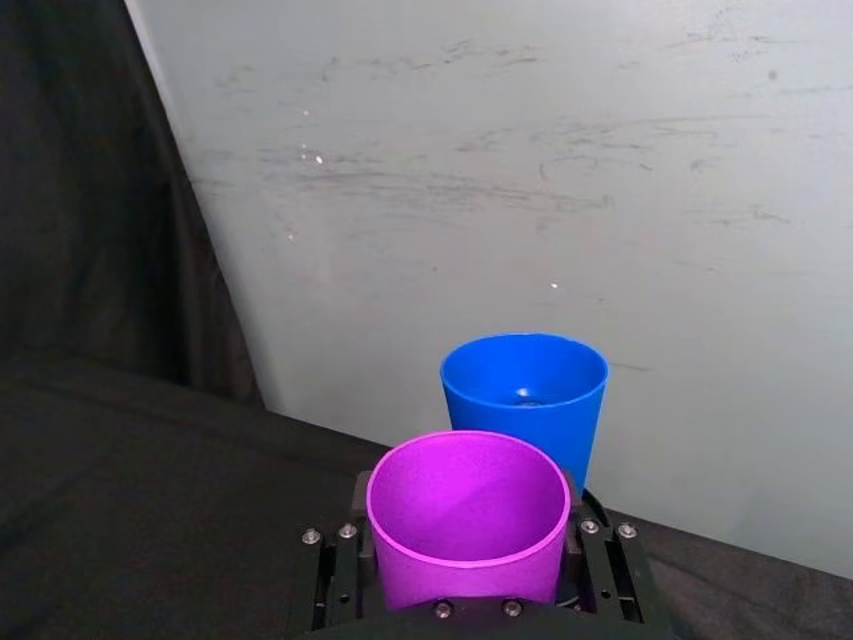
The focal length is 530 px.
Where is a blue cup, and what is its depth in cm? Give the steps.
Location: (531, 387)
Edges: (450, 354), (596, 422)
Span in pixels = sqrt((596 - 450)^2 + (422 - 354)^2) = 161 px
True span: about 6.4 cm
Depth = focal length * true span / span in pixels = 530 * 6.4 / 161 = 21.1 cm
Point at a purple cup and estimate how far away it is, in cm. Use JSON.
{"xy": [467, 506], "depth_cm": 16.3}
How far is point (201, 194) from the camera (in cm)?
85.2
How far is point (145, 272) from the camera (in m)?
0.789
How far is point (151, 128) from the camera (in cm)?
75.9
